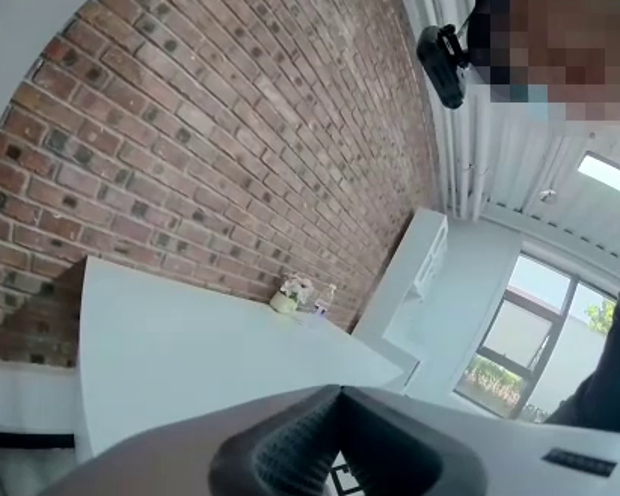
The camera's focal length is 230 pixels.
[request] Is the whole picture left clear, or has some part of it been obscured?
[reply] A patch in the upper right corner has been pixelated, while the rest is left unobscured.
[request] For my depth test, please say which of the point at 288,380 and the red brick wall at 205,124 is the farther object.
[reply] The red brick wall at 205,124.
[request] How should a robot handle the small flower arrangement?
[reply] Grip it gently by its base and keep it upright so the blooms aren't crushed.
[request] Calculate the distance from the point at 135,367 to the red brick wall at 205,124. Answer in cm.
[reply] 61.9 cm.
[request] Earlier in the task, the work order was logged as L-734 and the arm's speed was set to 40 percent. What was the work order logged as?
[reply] L-734
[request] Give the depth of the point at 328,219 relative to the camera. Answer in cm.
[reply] 113.5 cm.
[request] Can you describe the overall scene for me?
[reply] The view is tilted and shows a bright indoor room with a brick wall and a large white surface holding a small flower arrangement. Windows on the right look out on some greenery, and part of a dark gripper fills the bottom of the frame.
